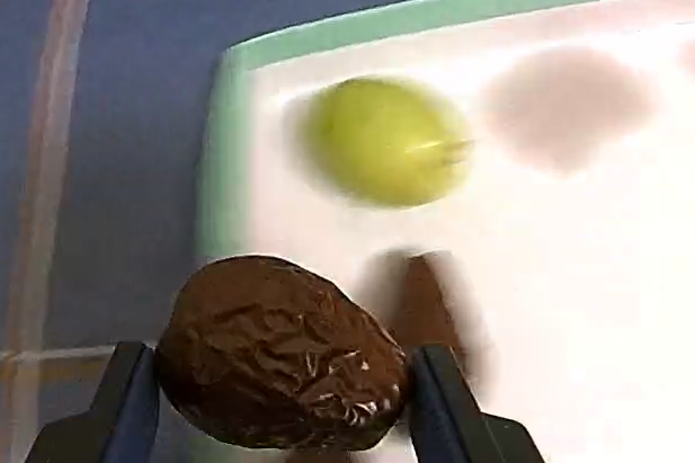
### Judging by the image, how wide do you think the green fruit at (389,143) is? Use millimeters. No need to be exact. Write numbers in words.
fifty-one millimetres

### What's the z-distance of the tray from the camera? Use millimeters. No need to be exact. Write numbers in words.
one hundred eighty-nine millimetres

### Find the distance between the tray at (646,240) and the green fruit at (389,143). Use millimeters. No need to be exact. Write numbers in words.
eighty-five millimetres

